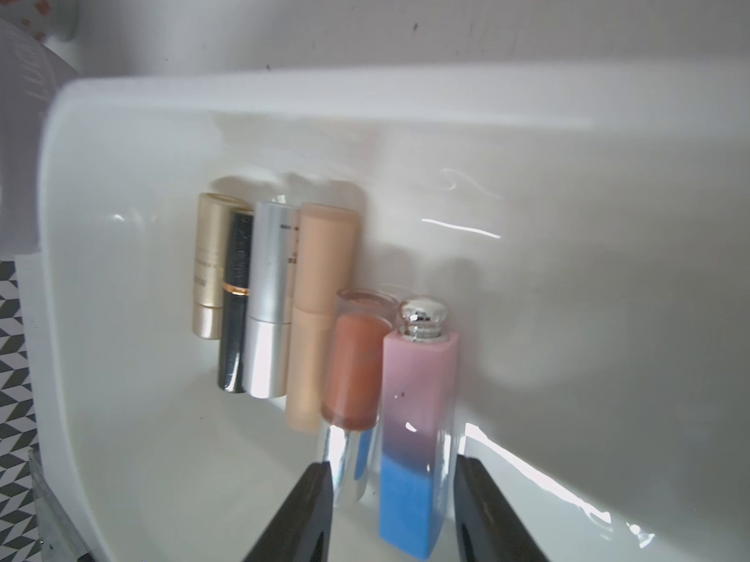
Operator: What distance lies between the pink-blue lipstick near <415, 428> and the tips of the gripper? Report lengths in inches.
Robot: 0.6
